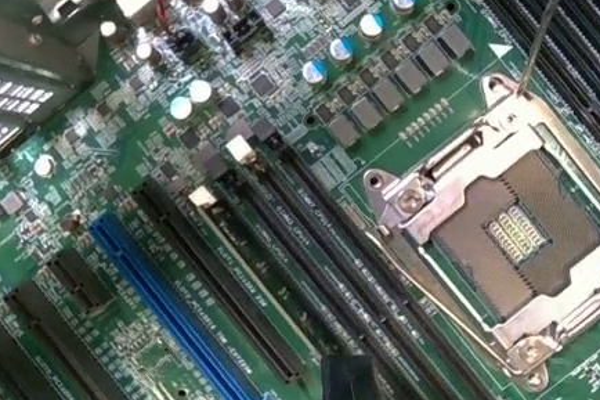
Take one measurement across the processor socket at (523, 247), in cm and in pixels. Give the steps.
Real size ≈ 8.4 cm
Endpoints: (441, 148), (588, 326)
Size in pixels = √((588 − 441)² + (326 − 148)²) = 231 px
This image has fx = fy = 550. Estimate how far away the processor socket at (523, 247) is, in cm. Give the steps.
Depth = focal length × real size / size in pixels = 550 × 8.4 / 231 = 20.0 cm
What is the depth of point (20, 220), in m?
0.207
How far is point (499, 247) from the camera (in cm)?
19.9
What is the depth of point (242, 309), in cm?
19.5
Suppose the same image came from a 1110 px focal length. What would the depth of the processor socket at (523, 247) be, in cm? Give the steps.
Depth = focal length × real size / size in pixels = 1110 × 8.4 / 231 = 40.4 cm
